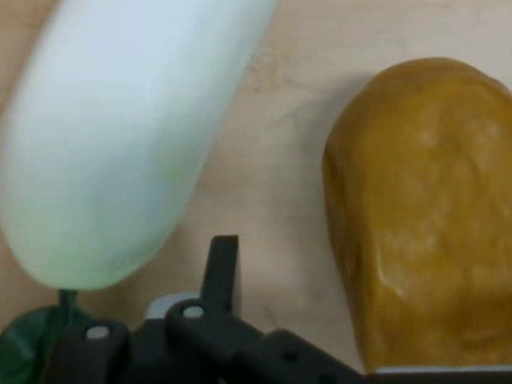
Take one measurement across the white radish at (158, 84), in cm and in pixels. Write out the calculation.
Physical size: about 5.4 cm
Opposite edges: (43, 32), (225, 114)
Apparent size = sqrt((225 - 43)^2 + (114 - 32)^2) = 200 px
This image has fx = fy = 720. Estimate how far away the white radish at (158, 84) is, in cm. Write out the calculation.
Distance = focal length * physical size / apparent size = 720 * 5.4 / 200 = 19.4 cm
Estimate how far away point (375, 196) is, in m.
0.18
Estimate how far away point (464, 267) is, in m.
0.17
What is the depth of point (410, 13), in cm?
23.7
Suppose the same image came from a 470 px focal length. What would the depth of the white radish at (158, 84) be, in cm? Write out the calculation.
Distance = focal length * physical size / apparent size = 470 * 5.4 / 200 = 12.7 cm
